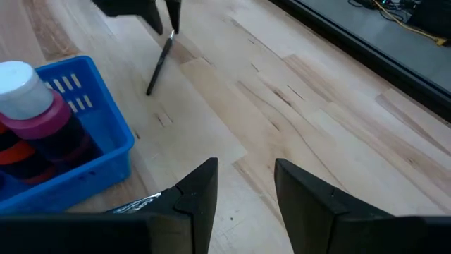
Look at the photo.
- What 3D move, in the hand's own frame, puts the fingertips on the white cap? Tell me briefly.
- It needs 12.1 cm left, 2.9 cm up and 2.8 cm forward.
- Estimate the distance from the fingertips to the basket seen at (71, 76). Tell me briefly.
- 18.8 cm from the fingertips.
